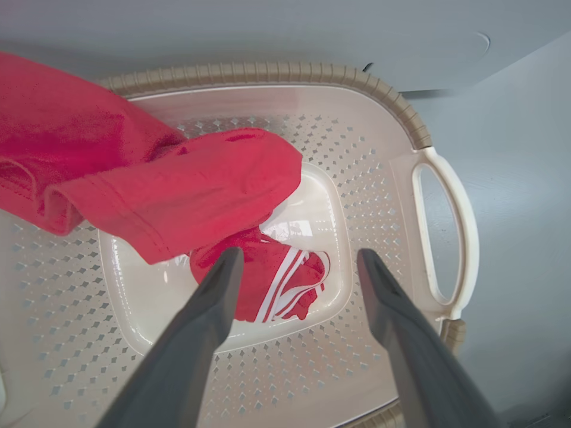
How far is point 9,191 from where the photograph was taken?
151 mm

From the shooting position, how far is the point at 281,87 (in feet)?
0.530

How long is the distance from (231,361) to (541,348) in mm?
390

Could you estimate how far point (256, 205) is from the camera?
165 mm

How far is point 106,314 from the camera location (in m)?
0.238

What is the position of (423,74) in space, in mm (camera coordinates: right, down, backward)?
(127, -129, -256)

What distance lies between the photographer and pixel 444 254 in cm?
31.6

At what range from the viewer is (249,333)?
25.3cm

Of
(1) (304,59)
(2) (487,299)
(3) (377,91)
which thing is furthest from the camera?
(2) (487,299)

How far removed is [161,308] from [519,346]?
0.411 m

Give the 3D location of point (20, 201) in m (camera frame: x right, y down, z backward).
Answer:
(-0.135, -0.007, -0.153)

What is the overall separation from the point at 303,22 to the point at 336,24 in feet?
0.070

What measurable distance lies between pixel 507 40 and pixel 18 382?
0.405m

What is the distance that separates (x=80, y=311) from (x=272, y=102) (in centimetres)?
20.5

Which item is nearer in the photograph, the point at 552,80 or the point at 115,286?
the point at 115,286

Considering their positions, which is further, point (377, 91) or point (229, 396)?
point (229, 396)

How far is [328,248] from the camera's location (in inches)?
9.81

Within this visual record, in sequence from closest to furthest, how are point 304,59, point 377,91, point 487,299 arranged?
1. point 377,91
2. point 304,59
3. point 487,299

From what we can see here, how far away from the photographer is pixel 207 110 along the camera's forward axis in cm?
17.6

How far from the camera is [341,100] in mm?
166

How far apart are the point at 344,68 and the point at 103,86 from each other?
0.121 m

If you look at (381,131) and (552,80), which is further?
(552,80)

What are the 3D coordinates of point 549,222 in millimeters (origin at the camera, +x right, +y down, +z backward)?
(344, 11, -352)
